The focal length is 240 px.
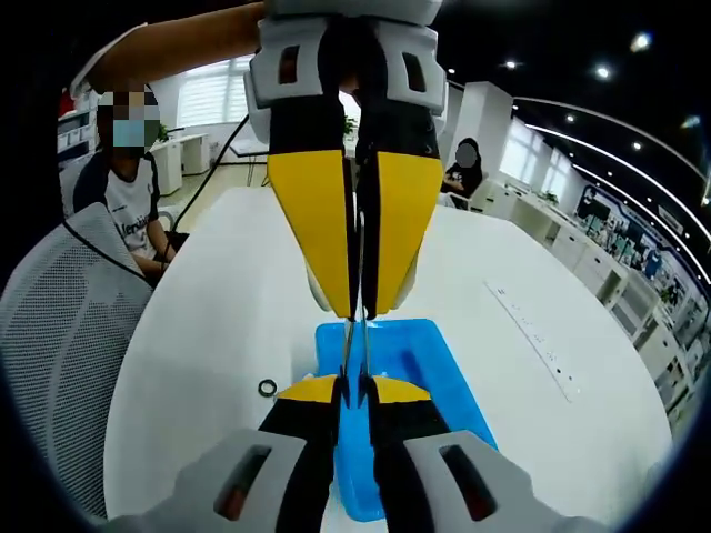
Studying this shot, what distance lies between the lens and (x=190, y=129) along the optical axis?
295.8 centimetres

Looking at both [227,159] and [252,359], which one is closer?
[252,359]

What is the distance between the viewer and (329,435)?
0.06 meters

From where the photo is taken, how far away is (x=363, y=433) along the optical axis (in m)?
0.17

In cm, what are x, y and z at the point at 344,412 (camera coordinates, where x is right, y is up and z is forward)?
(-1.2, -12.6, 18.3)

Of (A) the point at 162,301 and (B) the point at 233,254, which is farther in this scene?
(B) the point at 233,254

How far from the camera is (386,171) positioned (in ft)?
0.20

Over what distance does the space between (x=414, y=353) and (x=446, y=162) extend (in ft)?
15.27

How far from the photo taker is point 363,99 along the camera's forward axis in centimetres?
6.7

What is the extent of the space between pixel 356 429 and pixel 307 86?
0.749 ft

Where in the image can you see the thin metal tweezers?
(349, 335)

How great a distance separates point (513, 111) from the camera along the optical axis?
330.2 centimetres

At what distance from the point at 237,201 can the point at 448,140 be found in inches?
180.82

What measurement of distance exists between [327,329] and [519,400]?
0.25 m

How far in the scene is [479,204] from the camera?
3661 millimetres

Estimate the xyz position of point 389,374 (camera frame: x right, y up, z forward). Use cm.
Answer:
(3.2, -10.7, 22.7)

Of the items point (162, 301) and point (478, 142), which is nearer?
point (162, 301)

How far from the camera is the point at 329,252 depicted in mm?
60
